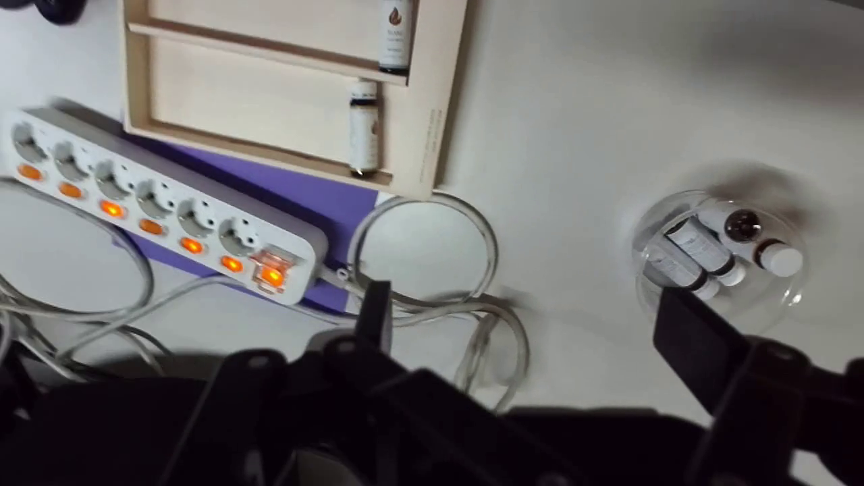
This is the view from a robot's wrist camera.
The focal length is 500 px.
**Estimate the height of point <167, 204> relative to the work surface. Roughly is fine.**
Its height is 1 inch.

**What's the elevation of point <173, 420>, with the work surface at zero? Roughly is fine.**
Its height is 3 inches.

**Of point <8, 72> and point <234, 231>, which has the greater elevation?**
Point <234, 231> is higher.

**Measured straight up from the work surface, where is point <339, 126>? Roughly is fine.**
Its height is 0 inches.

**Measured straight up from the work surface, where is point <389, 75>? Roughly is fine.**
Its height is 1 inch.

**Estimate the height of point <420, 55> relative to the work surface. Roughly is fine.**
Its height is 1 inch.

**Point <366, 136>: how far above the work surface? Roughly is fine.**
Its height is 1 inch.

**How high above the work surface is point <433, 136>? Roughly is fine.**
It's 1 inch up.

